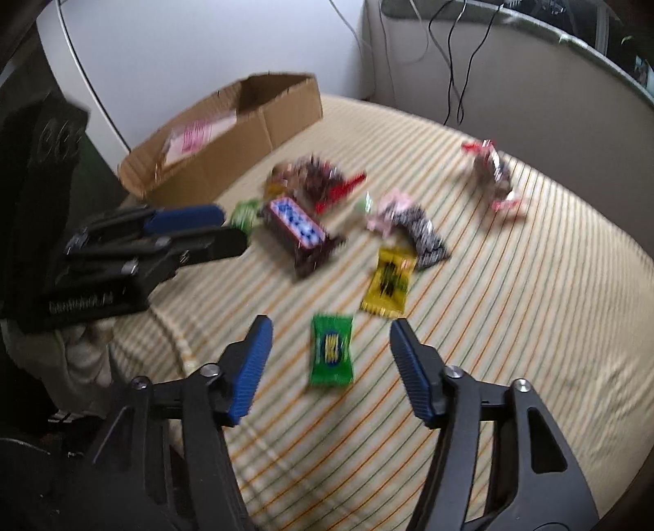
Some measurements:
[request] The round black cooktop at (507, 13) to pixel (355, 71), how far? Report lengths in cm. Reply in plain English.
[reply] I can't answer that: there isn't a round black cooktop in the photo.
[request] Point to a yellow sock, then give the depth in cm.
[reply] I can't find the yellow sock in this picture.
[request] How far from the camera would you say pixel (380, 119) is? Report lengths in cm. Reply in plain English.
[reply] The camera is 28.3 cm from pixel (380, 119).
[request] Distance of pixel (476, 86) from the lens? Report lengths in cm. Reply in plain English.
[reply] That's 38.8 cm.
